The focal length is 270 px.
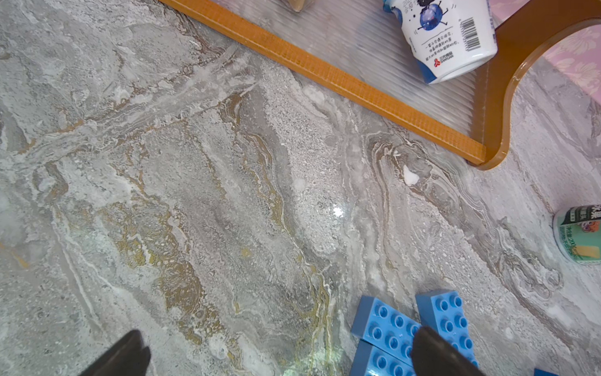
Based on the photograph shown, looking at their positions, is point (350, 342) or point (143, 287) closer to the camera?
point (143, 287)

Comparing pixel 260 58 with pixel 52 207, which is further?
pixel 260 58

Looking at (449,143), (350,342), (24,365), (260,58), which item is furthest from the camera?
(449,143)

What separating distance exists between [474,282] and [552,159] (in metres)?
0.226

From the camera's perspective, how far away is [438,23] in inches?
10.87

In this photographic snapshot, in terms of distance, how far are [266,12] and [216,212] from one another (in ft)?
0.662

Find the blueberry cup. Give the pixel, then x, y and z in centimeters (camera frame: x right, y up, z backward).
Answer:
(438, 25), at (13.3, 14.9, -27.6)

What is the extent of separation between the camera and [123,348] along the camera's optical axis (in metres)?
0.080

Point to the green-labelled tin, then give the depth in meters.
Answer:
[593, 235], 0.322 meters

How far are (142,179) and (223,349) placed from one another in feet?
0.443

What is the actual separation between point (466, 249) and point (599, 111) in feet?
1.237

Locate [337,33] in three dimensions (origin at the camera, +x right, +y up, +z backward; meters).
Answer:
(0.041, 0.162, -0.311)

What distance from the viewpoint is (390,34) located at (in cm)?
33.3

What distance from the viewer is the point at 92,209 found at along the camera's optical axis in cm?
18.9

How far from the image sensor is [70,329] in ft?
0.557

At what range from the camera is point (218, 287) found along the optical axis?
20.8 cm

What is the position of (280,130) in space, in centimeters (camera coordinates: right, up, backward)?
(-1.9, 5.2, -25.9)

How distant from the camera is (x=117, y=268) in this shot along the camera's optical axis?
18.7 centimetres

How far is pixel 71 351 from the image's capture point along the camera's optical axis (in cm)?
16.7
